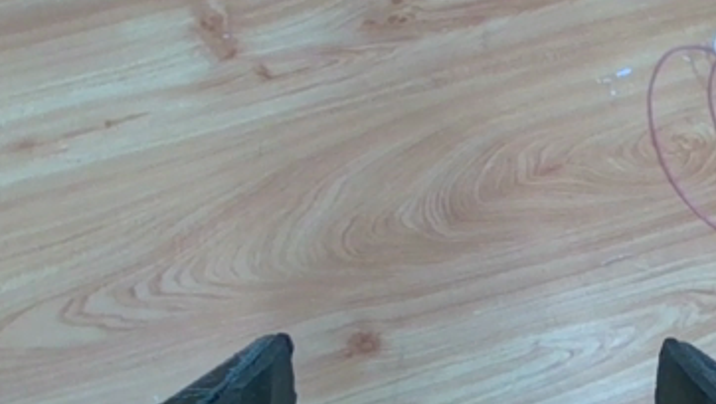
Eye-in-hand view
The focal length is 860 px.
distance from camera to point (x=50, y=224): 0.412 m
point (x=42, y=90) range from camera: 0.429 m
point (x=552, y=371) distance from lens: 0.402 m
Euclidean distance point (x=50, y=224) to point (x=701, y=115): 0.329 m
